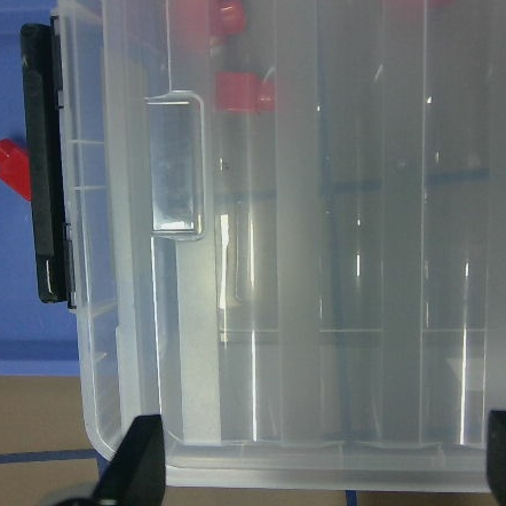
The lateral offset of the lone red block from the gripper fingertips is 240 mm to the left.
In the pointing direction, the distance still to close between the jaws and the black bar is 176 mm.
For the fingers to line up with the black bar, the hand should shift 161 mm to the left.
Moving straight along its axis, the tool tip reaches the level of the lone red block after 295 mm.
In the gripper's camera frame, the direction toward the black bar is up.
